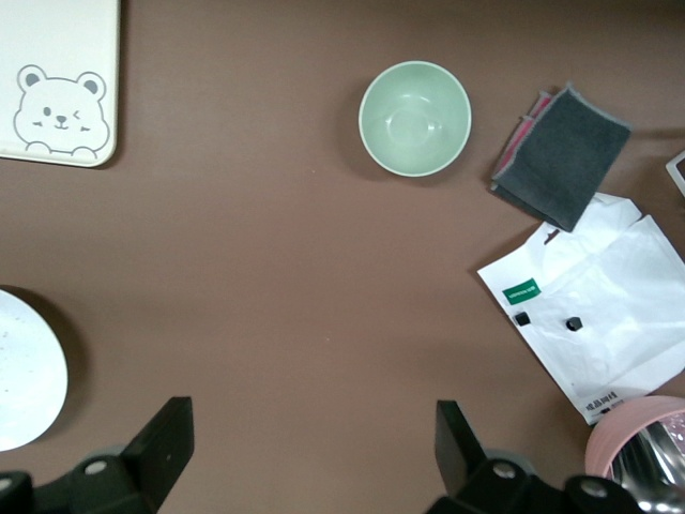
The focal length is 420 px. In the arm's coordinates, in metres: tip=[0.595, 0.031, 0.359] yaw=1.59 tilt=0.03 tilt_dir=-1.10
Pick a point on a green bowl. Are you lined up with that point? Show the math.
Green bowl: pixel (413, 118)
Spot straight below the gripper: (341, 268)
Gap right in the picture ≈ 0.088 m
Gap up in the picture ≈ 0.181 m
Picture right, in the arm's axes = (cos(yaw), sin(yaw)) = (cos(1.59), sin(1.59)) = (-0.019, 1.000)
Picture up, in the arm's axes = (-sin(yaw), cos(yaw)) = (-1.000, -0.019)
Move = gap right × picture right + gap up × picture up = 0.088 × (-0.019, 1.000) + 0.181 × (-1.000, -0.019) = (-0.183, 0.085) m
Goal = tip + move = (0.595, 0.031) + (-0.183, 0.085) = (0.412, 0.116) m
Distance to move = √((-0.183)² + 0.085²) = 0.202 m
Lined up (within 0.02 m)? 0.202 ≥ 0.02, so no
